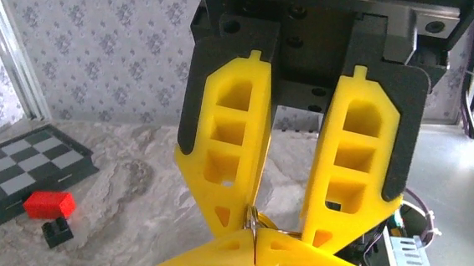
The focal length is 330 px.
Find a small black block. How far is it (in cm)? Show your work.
Location: (57, 232)
Opposite edges: (51, 221), (62, 242)
Size in the image = √((62 − 51)² + (242 − 221)²) = 24 px
Actual size ≈ 3.4 cm
Depth = focal length × actual size / size in the image = 330 × 3.4 / 24 = 46.8 cm
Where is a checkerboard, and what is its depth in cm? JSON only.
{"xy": [42, 159], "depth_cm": 56.7}
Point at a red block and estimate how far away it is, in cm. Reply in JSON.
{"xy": [44, 204], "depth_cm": 48.5}
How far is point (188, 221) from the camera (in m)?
0.483
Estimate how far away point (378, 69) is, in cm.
9.8
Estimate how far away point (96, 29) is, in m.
0.741
